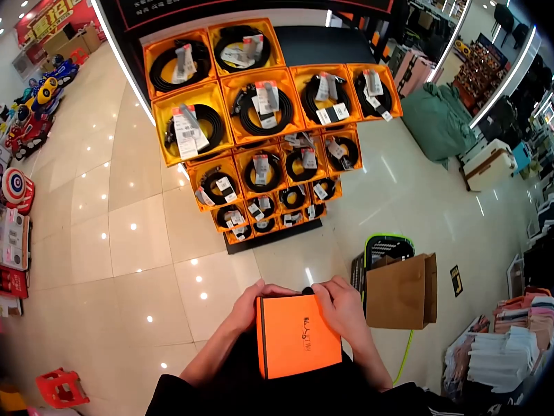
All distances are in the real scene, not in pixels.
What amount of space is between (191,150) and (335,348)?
0.47m

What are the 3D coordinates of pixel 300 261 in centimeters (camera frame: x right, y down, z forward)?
(15.1, 33.7, 131.8)

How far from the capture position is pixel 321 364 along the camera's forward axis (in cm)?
29.7

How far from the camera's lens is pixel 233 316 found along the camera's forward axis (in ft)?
1.11

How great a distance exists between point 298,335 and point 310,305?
5.7 cm

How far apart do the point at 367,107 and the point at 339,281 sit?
405 mm

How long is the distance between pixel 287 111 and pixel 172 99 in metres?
0.25

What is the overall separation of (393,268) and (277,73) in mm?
796

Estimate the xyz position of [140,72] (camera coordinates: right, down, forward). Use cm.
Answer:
(-28.3, -29.1, 31.6)

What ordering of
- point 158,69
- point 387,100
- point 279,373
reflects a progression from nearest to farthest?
point 279,373 → point 158,69 → point 387,100

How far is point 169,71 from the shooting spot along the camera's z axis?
1.203 ft

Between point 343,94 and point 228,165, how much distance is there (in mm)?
402

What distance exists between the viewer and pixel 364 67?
0.42 metres

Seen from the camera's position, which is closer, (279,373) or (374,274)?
(279,373)

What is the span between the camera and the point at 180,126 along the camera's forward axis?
371 millimetres

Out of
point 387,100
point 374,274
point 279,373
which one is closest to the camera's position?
point 279,373

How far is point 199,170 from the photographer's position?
2.081 ft

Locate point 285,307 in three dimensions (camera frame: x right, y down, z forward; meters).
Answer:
(0.017, 0.167, 0.332)

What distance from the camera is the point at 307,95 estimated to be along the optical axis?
42.1 cm

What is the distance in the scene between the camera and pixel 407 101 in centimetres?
169.9

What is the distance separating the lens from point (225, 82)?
0.38 meters
